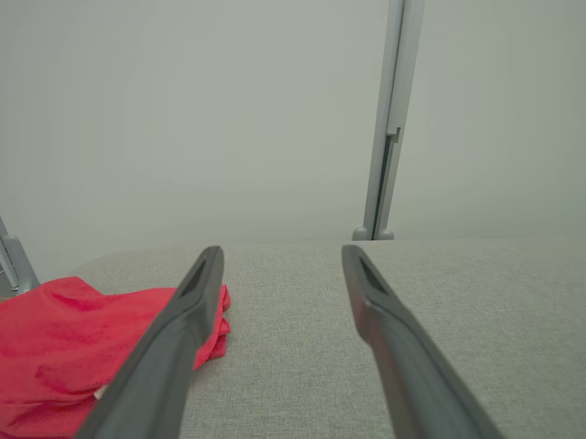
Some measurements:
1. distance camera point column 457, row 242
49.3 centimeters
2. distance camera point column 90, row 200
75.6 centimeters
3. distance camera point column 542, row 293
34.5 centimeters
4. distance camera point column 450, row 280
37.4 centimeters
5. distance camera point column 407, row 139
71.4 centimeters
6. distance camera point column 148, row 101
66.8 centimeters
